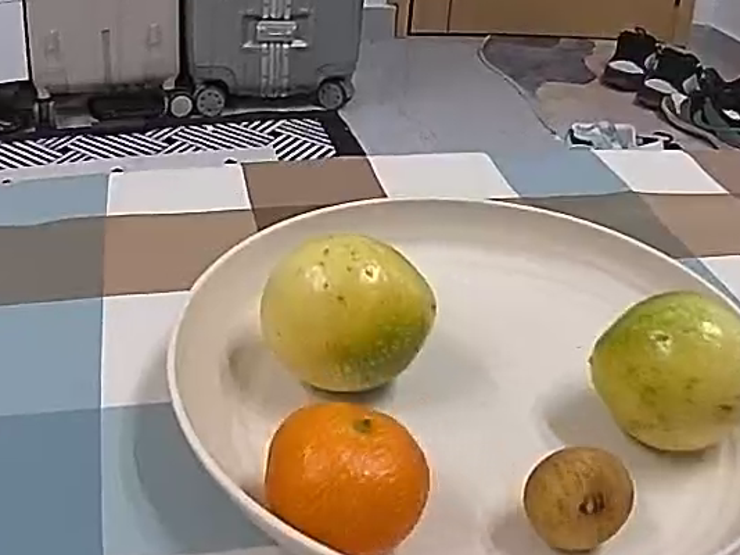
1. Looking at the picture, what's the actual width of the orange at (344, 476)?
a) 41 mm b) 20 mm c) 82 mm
a
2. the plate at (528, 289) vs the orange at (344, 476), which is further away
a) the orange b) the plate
b
